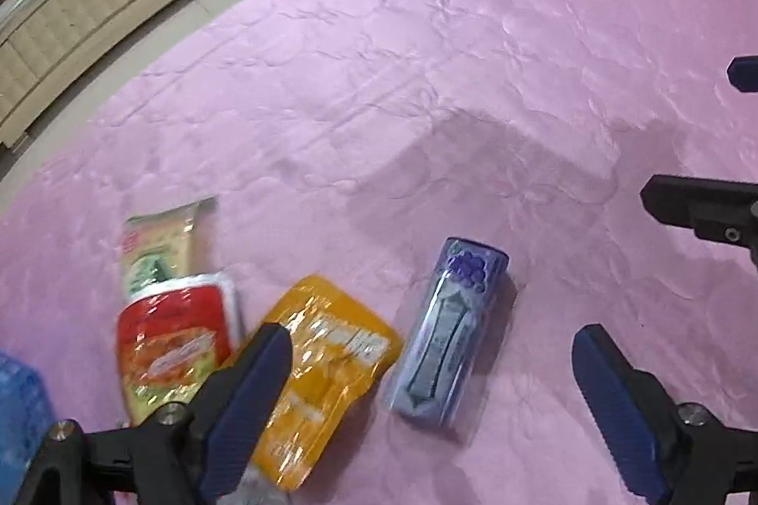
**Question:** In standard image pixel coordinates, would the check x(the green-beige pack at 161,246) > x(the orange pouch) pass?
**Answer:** no

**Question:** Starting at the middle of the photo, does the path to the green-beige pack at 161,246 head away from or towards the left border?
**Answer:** towards

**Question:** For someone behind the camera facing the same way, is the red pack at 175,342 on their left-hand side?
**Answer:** yes

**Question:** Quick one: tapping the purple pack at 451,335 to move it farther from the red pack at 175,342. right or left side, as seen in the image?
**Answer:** left

